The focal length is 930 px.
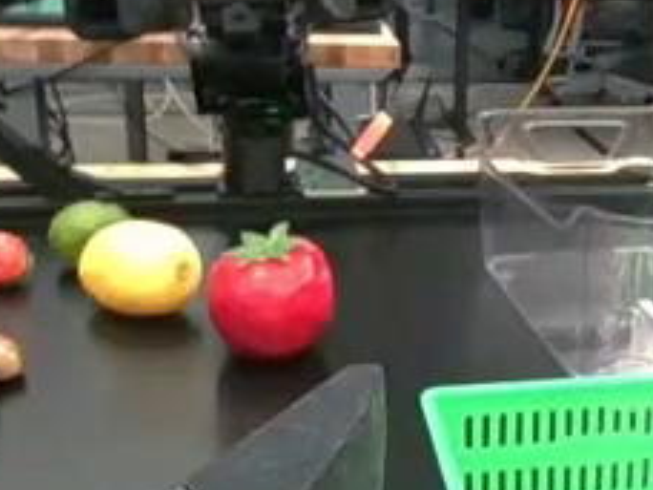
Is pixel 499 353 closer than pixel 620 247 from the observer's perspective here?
No

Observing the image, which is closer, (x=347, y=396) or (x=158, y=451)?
(x=347, y=396)

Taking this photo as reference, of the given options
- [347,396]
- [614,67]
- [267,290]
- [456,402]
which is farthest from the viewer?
[614,67]

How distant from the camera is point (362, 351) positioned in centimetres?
53.4

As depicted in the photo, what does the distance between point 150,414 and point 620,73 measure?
5.057 m

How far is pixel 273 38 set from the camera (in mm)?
684

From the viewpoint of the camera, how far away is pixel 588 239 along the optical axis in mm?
450

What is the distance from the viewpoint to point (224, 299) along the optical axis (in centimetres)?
50.4

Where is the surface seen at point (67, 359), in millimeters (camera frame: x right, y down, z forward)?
(-137, 62, 537)

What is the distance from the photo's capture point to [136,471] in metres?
0.428

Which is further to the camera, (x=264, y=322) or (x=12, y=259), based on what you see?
(x=12, y=259)

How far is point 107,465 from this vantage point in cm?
43.2

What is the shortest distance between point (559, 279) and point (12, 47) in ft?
4.874

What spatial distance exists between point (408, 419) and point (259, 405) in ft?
0.248

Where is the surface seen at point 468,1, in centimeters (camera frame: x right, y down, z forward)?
(67.0, -113.7, 432.0)

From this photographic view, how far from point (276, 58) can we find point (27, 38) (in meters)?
1.199

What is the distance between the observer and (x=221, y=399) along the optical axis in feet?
1.601

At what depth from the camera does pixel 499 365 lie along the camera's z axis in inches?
20.14

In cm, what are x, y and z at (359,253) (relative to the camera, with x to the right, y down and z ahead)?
(2.7, 0.6, 69.1)

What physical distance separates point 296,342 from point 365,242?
215 mm

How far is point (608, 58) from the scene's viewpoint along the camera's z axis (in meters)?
5.055

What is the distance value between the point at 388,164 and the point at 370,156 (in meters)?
0.022

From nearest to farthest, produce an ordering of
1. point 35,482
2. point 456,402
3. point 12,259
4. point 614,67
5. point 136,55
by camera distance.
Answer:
point 456,402 → point 35,482 → point 12,259 → point 136,55 → point 614,67
